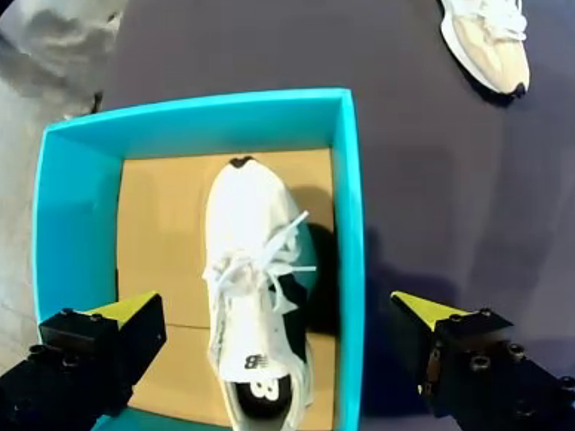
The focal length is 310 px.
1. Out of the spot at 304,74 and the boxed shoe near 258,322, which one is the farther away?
The spot at 304,74.
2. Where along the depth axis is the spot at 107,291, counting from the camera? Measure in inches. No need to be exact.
14 in.
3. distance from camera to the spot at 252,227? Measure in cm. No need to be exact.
28 cm.
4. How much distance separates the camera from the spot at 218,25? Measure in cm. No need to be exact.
38 cm.
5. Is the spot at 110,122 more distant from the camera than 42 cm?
No.
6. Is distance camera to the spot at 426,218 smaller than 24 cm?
No.
